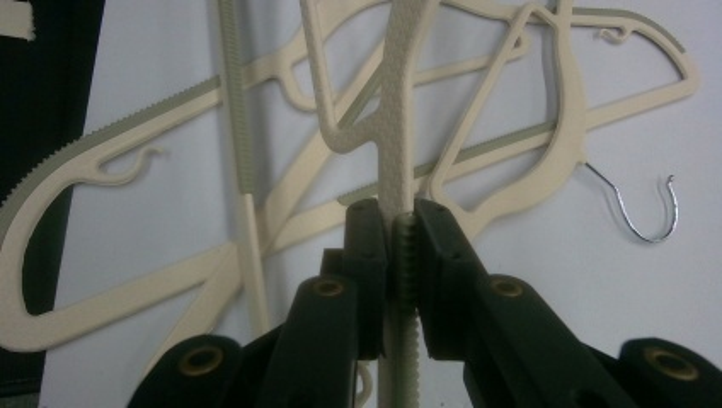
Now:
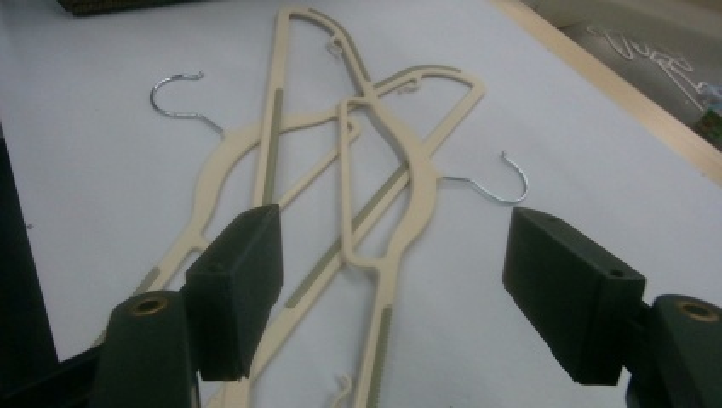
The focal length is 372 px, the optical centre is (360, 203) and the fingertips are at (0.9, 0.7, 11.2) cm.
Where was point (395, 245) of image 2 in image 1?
[490, 207]
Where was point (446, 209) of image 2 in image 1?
[565, 201]
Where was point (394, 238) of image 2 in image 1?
[492, 199]
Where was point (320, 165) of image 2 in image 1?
[460, 68]
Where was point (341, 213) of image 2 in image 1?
[452, 136]
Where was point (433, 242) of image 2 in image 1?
[529, 227]
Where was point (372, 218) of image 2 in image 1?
[481, 161]
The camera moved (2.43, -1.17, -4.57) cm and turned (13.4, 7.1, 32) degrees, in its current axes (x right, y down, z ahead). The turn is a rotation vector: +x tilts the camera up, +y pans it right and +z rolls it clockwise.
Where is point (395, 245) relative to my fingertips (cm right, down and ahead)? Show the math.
Match in image 1: (490, 207)
Lens distortion: small
With the camera's turn undone = (490, 207) rotated by (-13.4, -7.1, -32) degrees = (449, 233)
Disparity in x = 449 - 395 = 54 px
Pixels from centre = 449 - 360 = 89 px
Depth = (focal length * move right - pixels from centre * move ahead) / disparity = (372 * 2.43 - 89 * (-4.57)) / 54 = (903.96 - (-406.73)) / 54 = 1310.69 / 54 = 24.3 cm
Right of the camera = (x - centre x) * depth / focal length = (395 - 360) * 24.3 / 372 = 2.3 cm
Down from the camera = (y - centre y) * depth / focal length = (245 - 203) * 24.3 / 372 = 2.7 cm
Offset = (right, down, depth) - fingertips = (2.3, 2.7, 24.3) - (0.9, 0.7, 11.2) = (1.4, 2.0, 13.1) cm
Is that point where the fingertips would close? no
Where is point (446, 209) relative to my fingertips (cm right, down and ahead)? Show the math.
Match in image 1: (565, 201)
Lens distortion: small
With the camera's turn undone = (565, 201) rotated by (-13.4, -7.1, -32) degrees = (502, 192)
Disparity in x = 502 - 446 = 56 px
Pixels from centre = 502 - 360 = 142 px
Depth = (focal length * move right - pixels from centre * move ahead) / disparity = (372 * 2.43 - 142 * (-4.57)) / 56 = (903.96 - (-648.94)) / 56 = 1552.9 / 56 = 27.7 cm
Right of the camera = (x - centre x) * depth / focal length = (446 - 360) * 27.7 / 372 = 6.4 cm
Down from the camera = (y - centre y) * depth / focal length = (209 - 203) * 27.7 / 372 = 0.4 cm
Offset = (right, down, depth) - fingertips = (6.4, 0.4, 27.7) - (0.9, 0.7, 11.2) = (5.5, -0.3, 16.5) cm
Is that point where the fingertips would close? no
